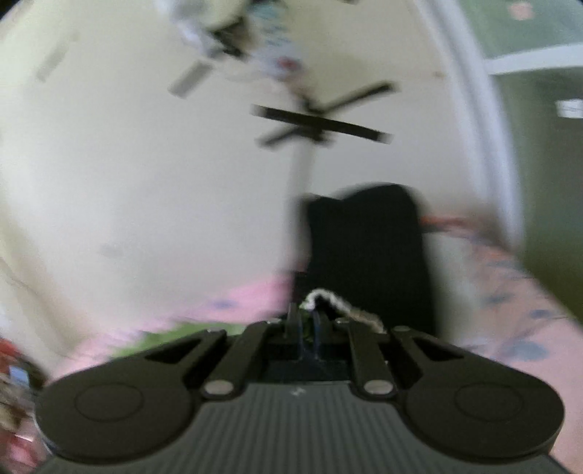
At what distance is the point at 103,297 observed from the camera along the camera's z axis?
21.93 inches

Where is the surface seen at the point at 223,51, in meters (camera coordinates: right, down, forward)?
(-0.107, -0.275, 0.300)

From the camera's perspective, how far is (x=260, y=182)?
41.5cm

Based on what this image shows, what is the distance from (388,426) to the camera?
0.143 feet

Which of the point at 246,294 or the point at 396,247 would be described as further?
the point at 246,294

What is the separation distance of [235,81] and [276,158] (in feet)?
0.460

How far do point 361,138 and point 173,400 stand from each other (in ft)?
1.345

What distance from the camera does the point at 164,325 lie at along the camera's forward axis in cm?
58.4

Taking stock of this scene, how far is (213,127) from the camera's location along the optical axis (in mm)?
378

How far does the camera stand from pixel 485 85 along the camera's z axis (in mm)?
271

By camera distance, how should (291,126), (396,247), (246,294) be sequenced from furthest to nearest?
(246,294)
(291,126)
(396,247)

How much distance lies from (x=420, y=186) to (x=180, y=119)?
407 millimetres

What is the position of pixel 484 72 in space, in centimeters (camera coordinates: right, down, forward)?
(26.0, -24.5, 25.5)

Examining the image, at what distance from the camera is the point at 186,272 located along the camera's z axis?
506mm

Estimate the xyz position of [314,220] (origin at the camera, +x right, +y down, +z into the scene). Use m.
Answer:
(0.016, -0.031, 0.308)

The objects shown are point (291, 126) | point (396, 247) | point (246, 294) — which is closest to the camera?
point (396, 247)

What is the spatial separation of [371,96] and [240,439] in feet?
1.421

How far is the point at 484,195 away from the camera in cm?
40.4

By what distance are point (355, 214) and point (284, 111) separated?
197mm

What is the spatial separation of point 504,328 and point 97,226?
2.267 ft

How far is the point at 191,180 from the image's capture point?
41.2 centimetres

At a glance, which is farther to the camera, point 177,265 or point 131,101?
point 177,265

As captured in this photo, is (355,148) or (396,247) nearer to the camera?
(396,247)
